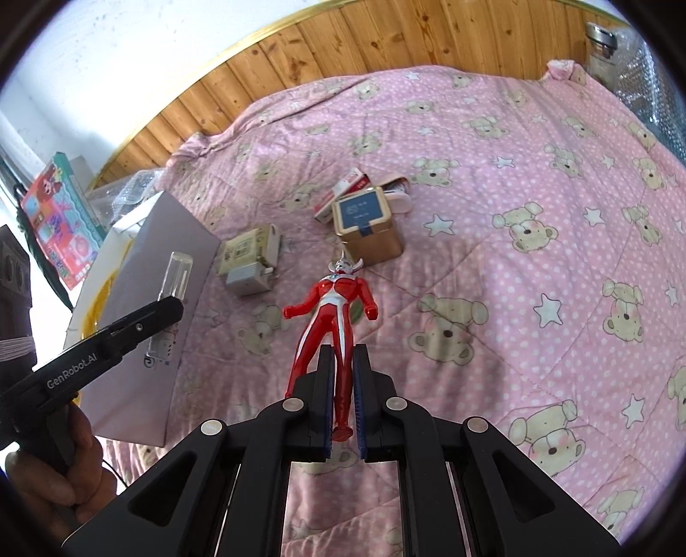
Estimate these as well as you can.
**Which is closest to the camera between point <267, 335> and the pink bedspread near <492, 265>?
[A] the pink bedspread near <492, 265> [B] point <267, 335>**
A

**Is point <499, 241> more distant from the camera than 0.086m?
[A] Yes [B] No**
A

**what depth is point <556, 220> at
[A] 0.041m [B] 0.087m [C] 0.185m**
C

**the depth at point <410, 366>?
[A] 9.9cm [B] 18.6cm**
B

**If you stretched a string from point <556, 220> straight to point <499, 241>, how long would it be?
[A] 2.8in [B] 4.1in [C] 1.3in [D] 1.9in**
A

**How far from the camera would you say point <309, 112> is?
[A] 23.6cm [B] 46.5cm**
B

